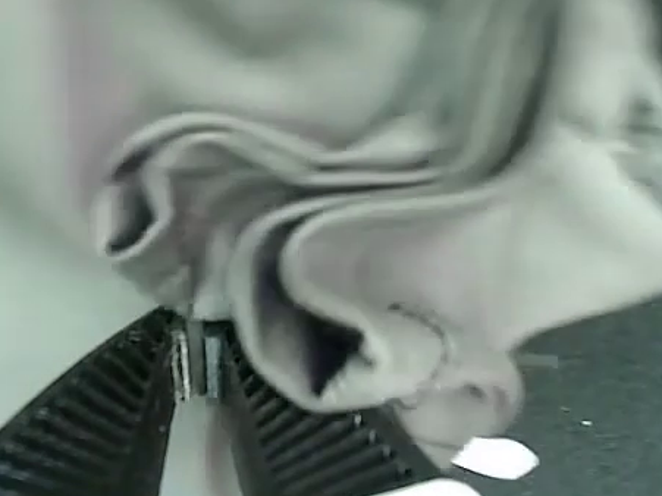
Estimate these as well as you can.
From the viewpoint of this photo, the spot at (190,259) is 147 mm away.
Along the camera's viewing axis, the spot at (294,401) is 116 mm out.
Behind the spot at (119,395), at a greater camera distance, sits the spot at (460,182), by 32 mm.
From the lens, the spot at (307,443) is about 107 mm away.
